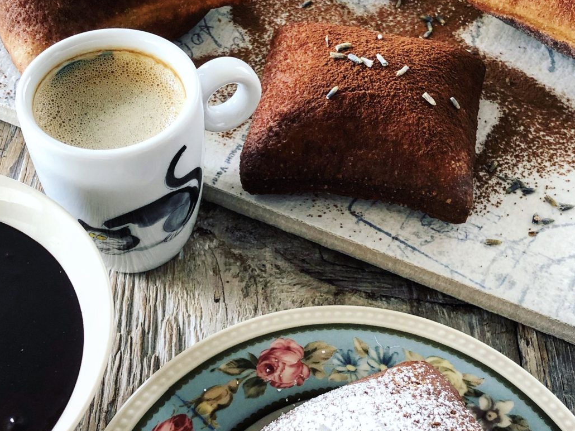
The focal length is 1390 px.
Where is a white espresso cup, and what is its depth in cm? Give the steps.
Position in the image: (145, 170)
Edges: (97, 248), (180, 48)
Size in the image = √((180 - 97)² + (248 - 48)²) = 217 px
Actual size ≈ 6.4 cm
Distance from the camera = focal length × actual size / size in the image = 1390 × 6.4 / 217 = 41.0 cm
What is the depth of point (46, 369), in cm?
37.3
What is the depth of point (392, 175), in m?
0.444
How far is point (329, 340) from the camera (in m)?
0.394
